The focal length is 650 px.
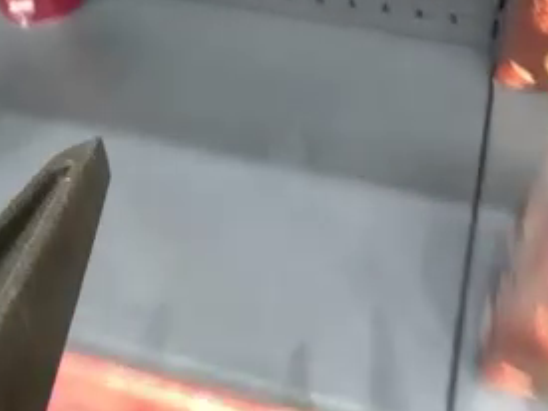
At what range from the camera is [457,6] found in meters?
0.464

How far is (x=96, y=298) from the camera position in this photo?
1.151ft

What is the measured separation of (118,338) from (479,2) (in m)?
0.334

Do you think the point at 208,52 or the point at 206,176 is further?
the point at 208,52

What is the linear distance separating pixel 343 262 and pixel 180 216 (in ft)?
0.326

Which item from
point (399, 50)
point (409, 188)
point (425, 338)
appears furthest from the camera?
point (399, 50)

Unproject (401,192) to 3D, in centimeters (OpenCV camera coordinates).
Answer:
(7.8, -0.8, 38.9)

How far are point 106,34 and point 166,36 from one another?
4.6 centimetres

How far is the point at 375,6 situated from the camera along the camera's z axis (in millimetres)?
485

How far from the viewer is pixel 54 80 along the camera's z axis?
46.9cm

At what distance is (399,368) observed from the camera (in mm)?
319

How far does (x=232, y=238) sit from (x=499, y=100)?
0.693 feet

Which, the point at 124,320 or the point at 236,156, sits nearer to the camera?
the point at 124,320

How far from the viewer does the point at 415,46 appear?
1.581 feet

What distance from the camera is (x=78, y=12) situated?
520mm

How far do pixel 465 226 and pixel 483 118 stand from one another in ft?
0.312

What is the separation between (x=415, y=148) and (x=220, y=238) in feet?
0.454

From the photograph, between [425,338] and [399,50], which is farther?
[399,50]

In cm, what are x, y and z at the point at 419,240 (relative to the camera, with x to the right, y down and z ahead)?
(8.3, 2.0, 36.6)

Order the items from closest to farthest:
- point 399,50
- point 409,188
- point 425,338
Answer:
point 425,338, point 409,188, point 399,50

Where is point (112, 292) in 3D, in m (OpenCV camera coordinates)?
(-0.084, 0.046, 0.352)

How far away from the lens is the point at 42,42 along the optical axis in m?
0.496

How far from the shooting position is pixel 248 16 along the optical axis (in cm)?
51.2
